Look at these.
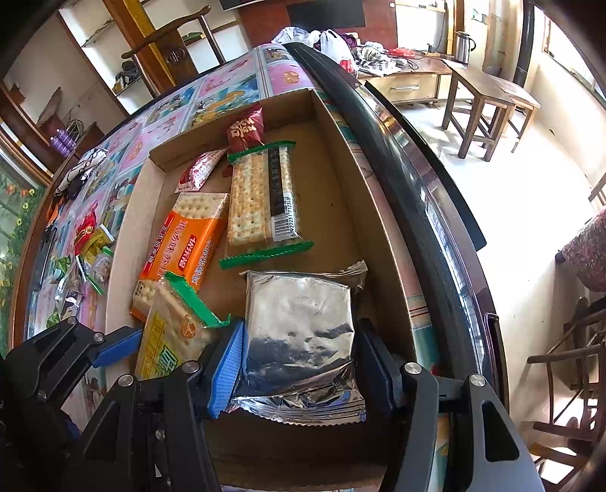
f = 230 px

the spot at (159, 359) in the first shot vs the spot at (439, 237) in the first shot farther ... the spot at (439, 237) in the first shot
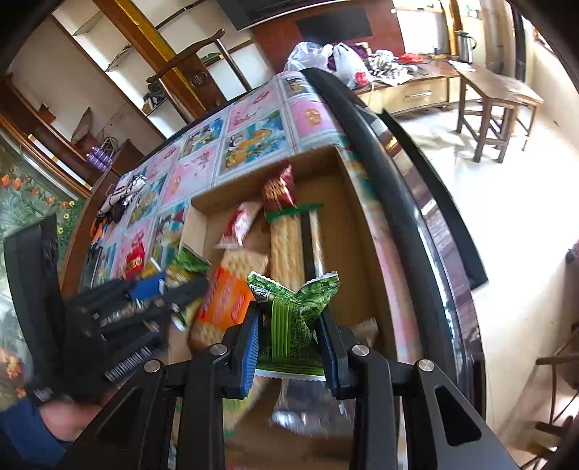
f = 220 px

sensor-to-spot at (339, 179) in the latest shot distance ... 23.9 cm
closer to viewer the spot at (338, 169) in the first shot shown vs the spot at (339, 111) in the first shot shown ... the spot at (338, 169) in the first shot shown
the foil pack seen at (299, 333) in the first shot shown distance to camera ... 10.6 cm
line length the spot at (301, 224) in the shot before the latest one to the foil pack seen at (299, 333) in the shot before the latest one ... 8.1 cm
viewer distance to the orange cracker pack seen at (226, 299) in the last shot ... 20.6 cm
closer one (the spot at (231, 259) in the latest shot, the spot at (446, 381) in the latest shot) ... the spot at (446, 381) in the latest shot
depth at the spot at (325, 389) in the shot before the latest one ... 9.9 cm
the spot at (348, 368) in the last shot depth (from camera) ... 7.3 cm
